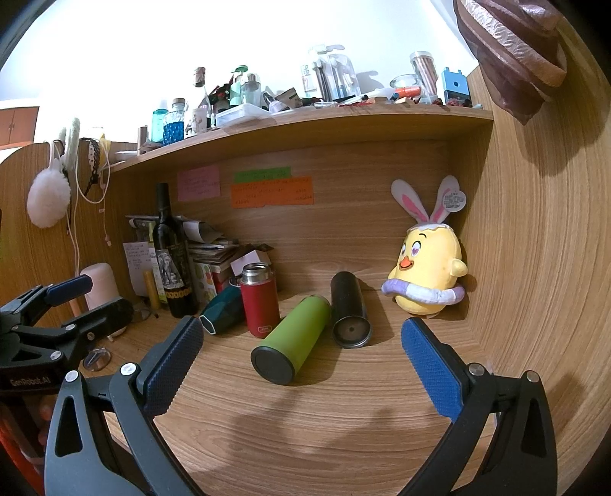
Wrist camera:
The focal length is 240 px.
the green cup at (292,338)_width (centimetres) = 6.1
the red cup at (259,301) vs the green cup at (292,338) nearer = green cup
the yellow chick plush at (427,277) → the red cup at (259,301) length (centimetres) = 28.4
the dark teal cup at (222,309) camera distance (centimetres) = 39.8
